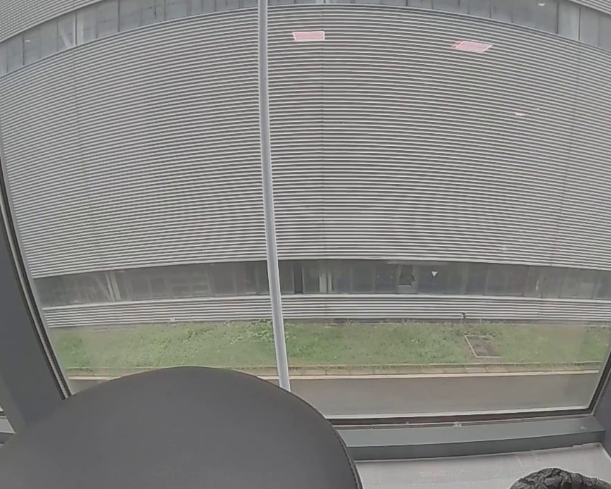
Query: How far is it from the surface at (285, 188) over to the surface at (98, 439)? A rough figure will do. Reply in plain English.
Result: Around 54 cm.
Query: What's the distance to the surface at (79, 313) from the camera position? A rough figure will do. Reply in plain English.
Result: The camera is 79 cm from the surface at (79, 313).
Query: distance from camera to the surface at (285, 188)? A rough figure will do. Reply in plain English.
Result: Estimated at 70 cm.
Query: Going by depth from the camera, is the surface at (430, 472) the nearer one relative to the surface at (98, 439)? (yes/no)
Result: no
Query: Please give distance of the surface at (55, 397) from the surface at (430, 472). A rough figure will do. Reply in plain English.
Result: That's roughly 95 cm.
